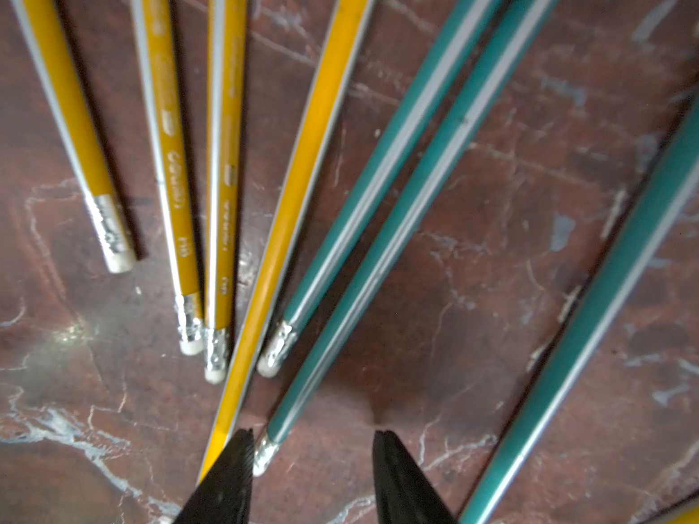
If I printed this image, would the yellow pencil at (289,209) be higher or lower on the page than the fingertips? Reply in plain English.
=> In the image, the yellow pencil at (289,209) appears higher than the fingertips.
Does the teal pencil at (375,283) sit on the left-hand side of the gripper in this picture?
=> no
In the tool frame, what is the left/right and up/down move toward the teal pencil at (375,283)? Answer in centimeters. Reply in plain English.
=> Aligning the claw with the teal pencil at (375,283) in gripper coordinates takes 1.6 cm right and 4.9 cm up.
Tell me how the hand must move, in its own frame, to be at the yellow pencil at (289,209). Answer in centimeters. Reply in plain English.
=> 0.6 cm left, 6.7 cm up and 0.9 cm forward to get there.
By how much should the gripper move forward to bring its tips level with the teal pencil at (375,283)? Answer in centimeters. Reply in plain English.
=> 0.8 cm.
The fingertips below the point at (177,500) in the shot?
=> No.
